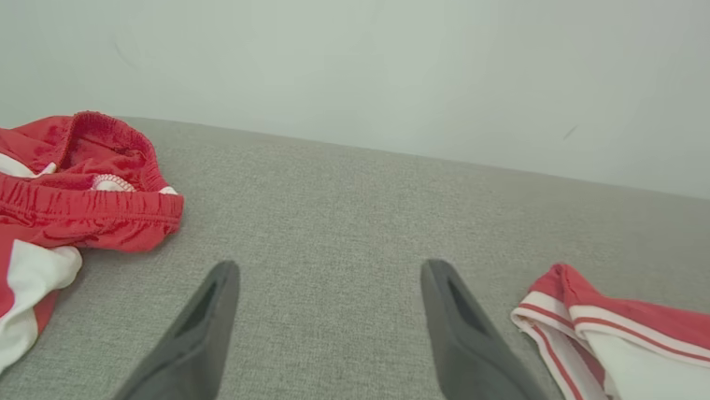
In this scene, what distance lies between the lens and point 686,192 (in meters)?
0.647

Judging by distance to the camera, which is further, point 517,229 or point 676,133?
point 676,133

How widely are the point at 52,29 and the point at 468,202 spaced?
55.0cm

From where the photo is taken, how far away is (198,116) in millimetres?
610

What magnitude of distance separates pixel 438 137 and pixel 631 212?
10.58 inches

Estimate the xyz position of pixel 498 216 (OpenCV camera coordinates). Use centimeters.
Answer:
(11.0, 1.3, 35.5)

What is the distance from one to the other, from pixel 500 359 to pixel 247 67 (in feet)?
1.848

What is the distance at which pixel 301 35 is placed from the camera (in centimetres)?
56.2

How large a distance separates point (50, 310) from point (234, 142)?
237 mm

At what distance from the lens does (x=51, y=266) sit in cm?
21.1

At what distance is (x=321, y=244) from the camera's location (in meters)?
0.289

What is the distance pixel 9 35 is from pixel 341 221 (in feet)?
1.791

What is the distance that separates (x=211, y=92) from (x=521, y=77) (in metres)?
0.387

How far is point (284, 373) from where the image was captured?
20.5cm

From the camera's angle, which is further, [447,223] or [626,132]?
[626,132]

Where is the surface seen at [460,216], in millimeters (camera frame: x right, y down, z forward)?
(79, 13, 346)

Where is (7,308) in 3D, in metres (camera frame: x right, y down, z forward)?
(-0.166, 0.051, 0.197)

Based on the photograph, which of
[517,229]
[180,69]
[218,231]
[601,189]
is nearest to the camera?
[218,231]

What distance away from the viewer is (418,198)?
36.3 centimetres

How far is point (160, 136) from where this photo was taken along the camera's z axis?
42.0 cm

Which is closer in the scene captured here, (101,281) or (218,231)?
(101,281)

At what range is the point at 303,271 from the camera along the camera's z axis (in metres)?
0.264

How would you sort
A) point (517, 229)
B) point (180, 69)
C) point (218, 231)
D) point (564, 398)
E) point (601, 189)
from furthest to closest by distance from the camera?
point (180, 69)
point (601, 189)
point (517, 229)
point (218, 231)
point (564, 398)
